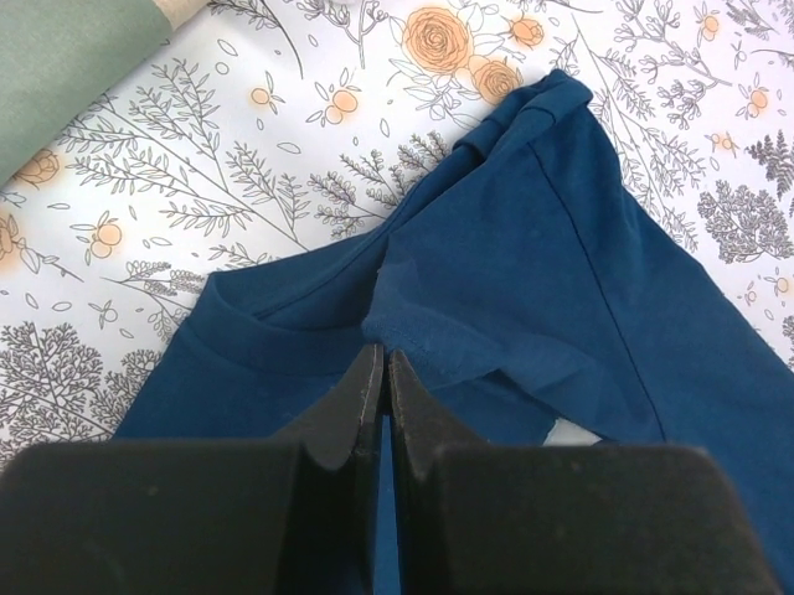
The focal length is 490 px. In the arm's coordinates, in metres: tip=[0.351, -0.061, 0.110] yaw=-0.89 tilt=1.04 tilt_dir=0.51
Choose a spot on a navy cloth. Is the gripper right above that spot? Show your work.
Navy cloth: at (536, 298)
Going straight down, the gripper lands at: (337, 363)
Error right in the picture ≈ 0.102 m
Error up in the picture ≈ 0.033 m
Picture right, in the arm's axes = (cos(yaw), sin(yaw)) = (cos(-0.89), sin(-0.89)) = (0.629, -0.777)
Picture up, in the arm's axes = (-sin(yaw), cos(yaw)) = (0.777, 0.629)
Move = error right × picture right + error up × picture up = 0.102 × (0.629, -0.777) + 0.033 × (0.777, 0.629) = (0.090, -0.058) m
New position = tip + move = (0.351, -0.061) + (0.090, -0.058) = (0.441, -0.119) m
Distance to move = √(0.090² + (-0.058)²) = 0.107 m
Lined up (within 0.02 m)? 0.107 ≥ 0.02, so no
